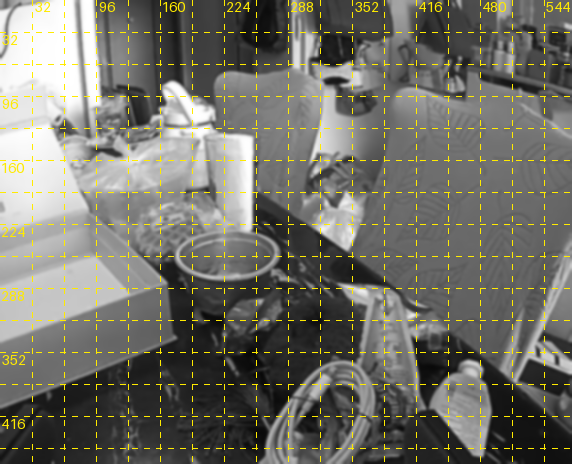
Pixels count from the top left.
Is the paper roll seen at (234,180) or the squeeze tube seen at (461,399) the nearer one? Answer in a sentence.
The squeeze tube is closer.

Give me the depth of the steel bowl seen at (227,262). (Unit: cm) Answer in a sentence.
It's 43.4 centimeters away.

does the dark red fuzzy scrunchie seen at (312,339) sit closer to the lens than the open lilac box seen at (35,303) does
yes

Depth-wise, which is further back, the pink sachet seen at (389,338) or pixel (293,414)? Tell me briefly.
the pink sachet seen at (389,338)

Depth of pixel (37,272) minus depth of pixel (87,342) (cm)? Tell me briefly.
About 14.7 centimeters further away.

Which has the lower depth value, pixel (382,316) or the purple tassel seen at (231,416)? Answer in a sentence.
Pretty sure it's the purple tassel seen at (231,416).

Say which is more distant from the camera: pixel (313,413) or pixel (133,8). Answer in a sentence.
My answer is pixel (133,8).

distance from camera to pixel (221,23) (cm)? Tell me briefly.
Somewhere near 312.6 centimeters.

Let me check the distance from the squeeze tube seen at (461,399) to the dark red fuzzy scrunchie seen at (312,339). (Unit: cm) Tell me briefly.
Around 12.3 centimeters, point to point.

